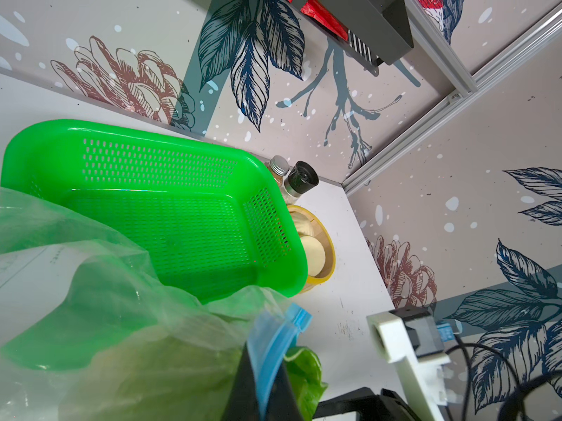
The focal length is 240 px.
From the viewpoint of this photo, the blue zip strip at <277, 335> is 8.6 centimeters away.
From the viewpoint of this photo, point <208, 63> is 47.7 centimeters away.
From the viewpoint of this photo, point <247, 112> is 59.7 centimeters away.
From the viewpoint of this photo, point <36, 136> is 23.9 centimeters away.
From the viewpoint of this photo, point <206, 120> is 56.9 centimeters away.
